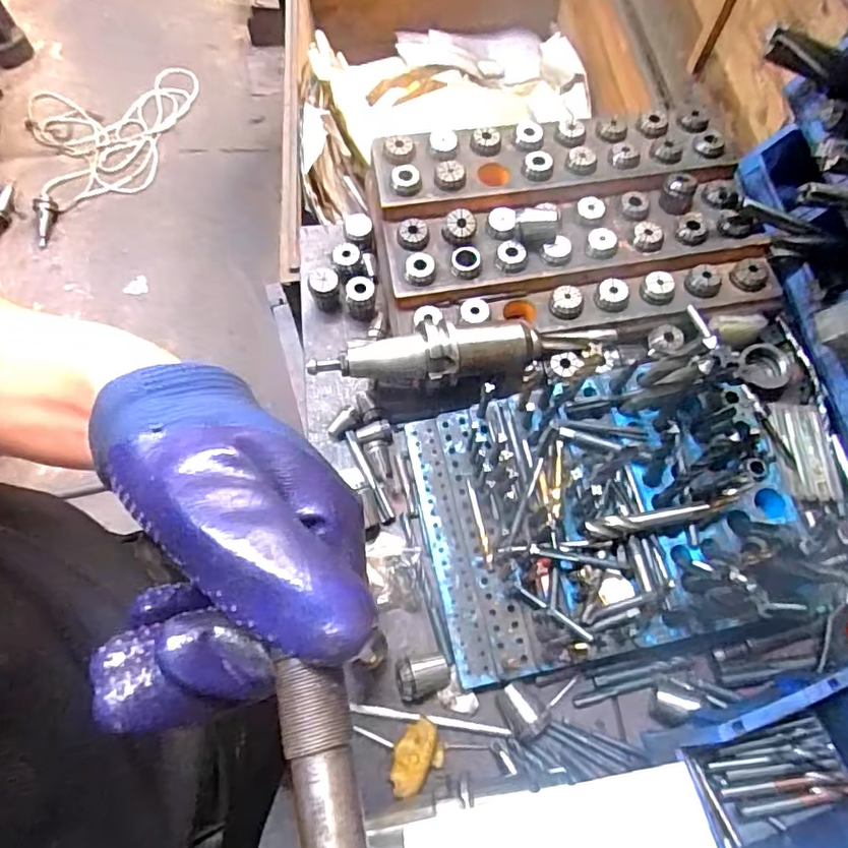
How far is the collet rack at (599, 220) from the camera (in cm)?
58.4
